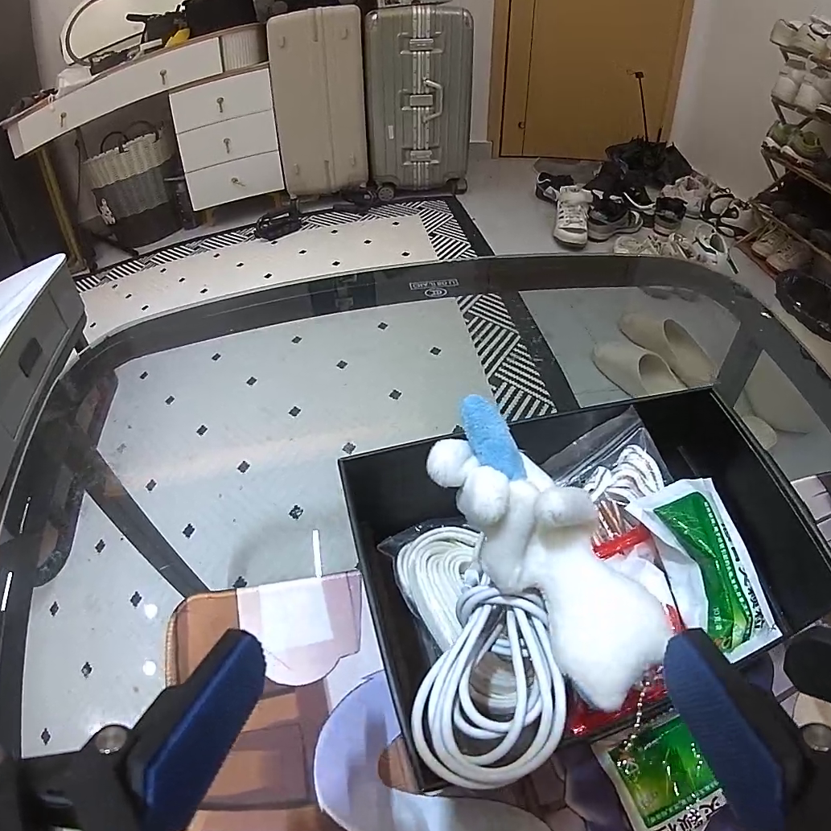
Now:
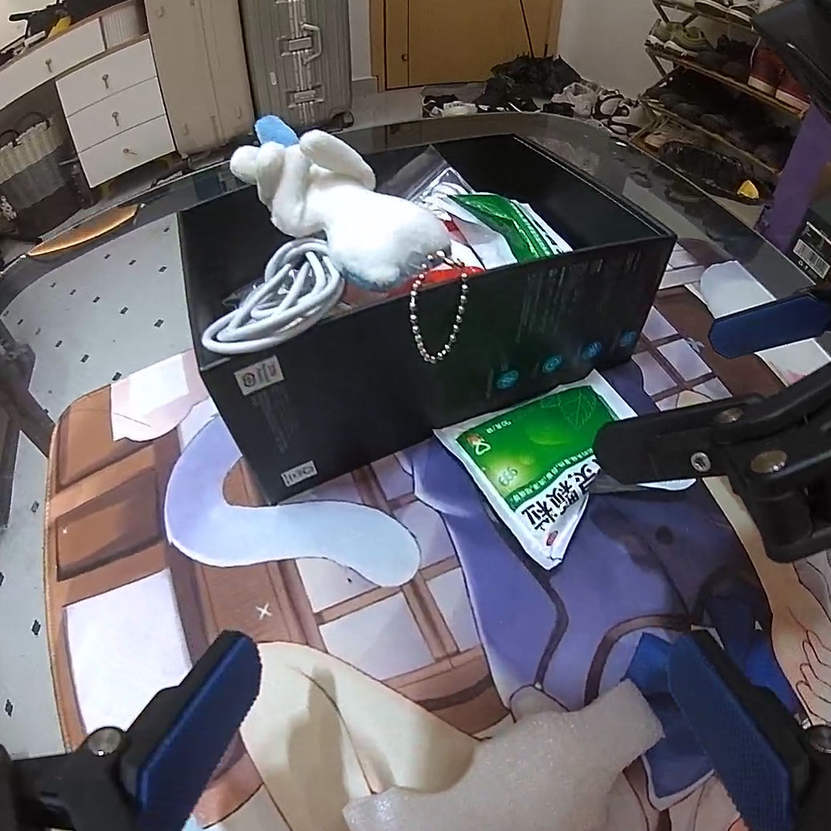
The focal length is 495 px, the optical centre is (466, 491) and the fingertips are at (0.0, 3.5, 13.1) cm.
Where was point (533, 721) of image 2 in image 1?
out of view
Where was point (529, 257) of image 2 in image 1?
[726, 614]
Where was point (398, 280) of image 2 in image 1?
[622, 706]
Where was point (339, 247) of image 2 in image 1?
[564, 643]
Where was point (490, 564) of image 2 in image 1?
out of view
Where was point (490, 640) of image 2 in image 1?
out of view
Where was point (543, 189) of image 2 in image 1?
[727, 462]
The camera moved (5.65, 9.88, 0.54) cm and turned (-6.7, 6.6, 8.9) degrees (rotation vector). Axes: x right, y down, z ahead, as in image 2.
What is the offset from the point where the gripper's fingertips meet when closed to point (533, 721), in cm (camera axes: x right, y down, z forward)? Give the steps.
In image 1: out of view, so can't triangulate
Estimated depth ≈ 12.6 cm
Right of the camera ≈ 1.9 cm
Down from the camera ≈ 6.4 cm
Offset = (right, down, depth) − fingertips = (1.9, 6.4, 12.6) − (0.0, 3.5, 13.1) = (1.9, 2.9, -0.5) cm
Is that point where the fingertips would close? no
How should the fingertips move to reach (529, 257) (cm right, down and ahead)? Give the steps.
In image 1: (726, 614)
Lens distortion: too large to triangulate
Estimated depth ≈ 17.8 cm
Right of the camera ≈ 2.5 cm
Down from the camera ≈ -9.2 cm
Offset = (right, down, depth) − fingertips = (2.5, -9.2, 17.8) − (0.0, 3.5, 13.1) = (2.5, -12.7, 4.7) cm
Is that point where the fingertips would close? no
